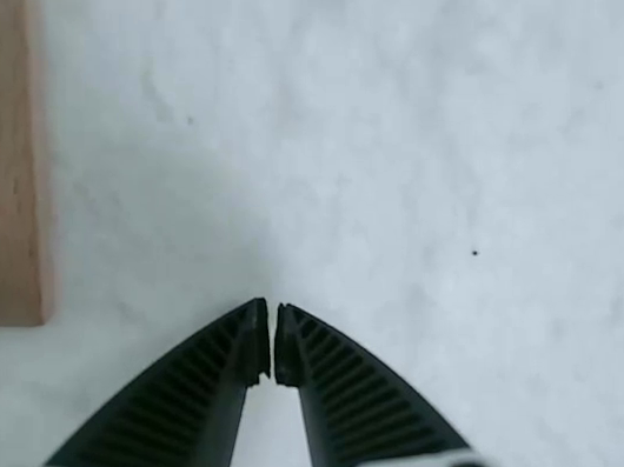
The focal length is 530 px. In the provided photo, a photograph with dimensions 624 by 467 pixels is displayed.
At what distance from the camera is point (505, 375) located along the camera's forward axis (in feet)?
0.44

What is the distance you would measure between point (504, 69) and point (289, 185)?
54 mm

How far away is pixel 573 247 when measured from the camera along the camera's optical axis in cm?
12.9

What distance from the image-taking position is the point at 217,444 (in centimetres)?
9.5

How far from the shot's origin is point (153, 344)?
0.411 feet

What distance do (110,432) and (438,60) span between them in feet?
0.32

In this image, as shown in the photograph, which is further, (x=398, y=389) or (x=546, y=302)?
(x=546, y=302)

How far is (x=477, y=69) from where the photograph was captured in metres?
0.12

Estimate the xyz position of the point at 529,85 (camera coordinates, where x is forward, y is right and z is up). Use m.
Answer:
(0.120, 0.048, 0.033)

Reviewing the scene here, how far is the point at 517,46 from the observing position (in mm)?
118

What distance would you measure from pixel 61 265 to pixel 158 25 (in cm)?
5.7

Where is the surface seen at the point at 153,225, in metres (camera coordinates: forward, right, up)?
(0.120, -0.036, 0.002)

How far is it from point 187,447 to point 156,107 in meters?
0.07

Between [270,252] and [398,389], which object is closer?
[398,389]

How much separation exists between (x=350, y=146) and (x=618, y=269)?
0.07 meters

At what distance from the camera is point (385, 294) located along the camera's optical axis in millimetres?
127

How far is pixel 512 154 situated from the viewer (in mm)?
123

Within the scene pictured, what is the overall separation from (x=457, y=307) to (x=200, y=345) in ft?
0.20

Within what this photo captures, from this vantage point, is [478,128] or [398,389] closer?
[398,389]

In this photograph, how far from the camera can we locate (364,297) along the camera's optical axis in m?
0.13

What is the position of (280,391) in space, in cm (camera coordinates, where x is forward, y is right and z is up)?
(13.3, -0.8, -4.0)
